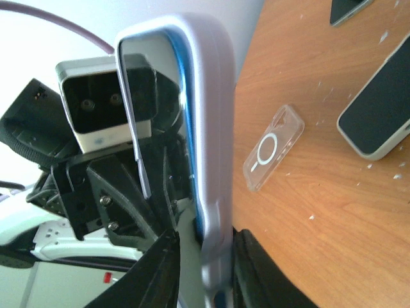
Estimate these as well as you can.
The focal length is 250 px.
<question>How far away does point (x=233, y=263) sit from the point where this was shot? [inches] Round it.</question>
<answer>Point (x=233, y=263) sits about 3in away.</answer>
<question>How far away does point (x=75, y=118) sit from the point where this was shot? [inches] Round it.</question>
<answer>Point (x=75, y=118) sits about 6in away.</answer>
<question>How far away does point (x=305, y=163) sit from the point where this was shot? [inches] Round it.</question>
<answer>Point (x=305, y=163) sits about 14in away.</answer>
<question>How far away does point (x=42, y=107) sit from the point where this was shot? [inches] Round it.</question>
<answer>Point (x=42, y=107) sits about 9in away.</answer>
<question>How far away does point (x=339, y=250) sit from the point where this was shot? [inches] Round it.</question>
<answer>Point (x=339, y=250) sits about 10in away.</answer>
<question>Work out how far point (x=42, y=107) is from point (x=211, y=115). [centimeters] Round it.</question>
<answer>Straight line: 22cm.</answer>
